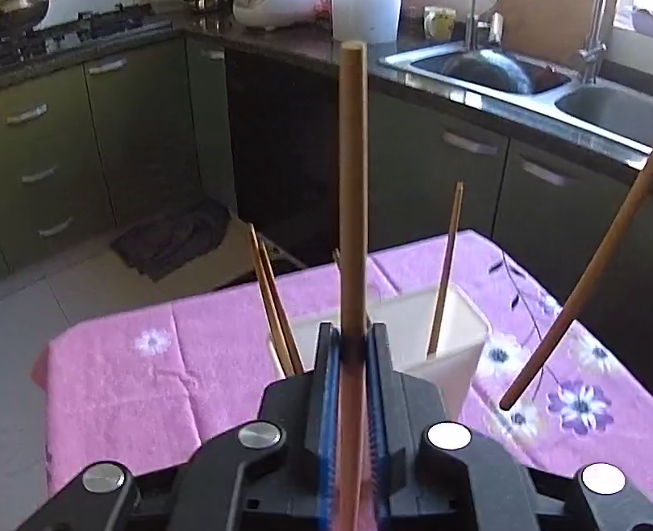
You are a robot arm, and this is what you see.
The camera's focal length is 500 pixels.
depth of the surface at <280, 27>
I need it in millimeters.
Around 1477 millimeters.

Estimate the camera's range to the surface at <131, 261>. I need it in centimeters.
About 181 centimeters from the camera.

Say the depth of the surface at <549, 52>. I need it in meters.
Its depth is about 1.17 meters.

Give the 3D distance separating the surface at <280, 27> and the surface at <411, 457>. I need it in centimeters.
Straight line: 162 centimeters.

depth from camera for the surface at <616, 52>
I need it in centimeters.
109 centimeters.

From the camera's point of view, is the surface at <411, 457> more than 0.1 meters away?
no

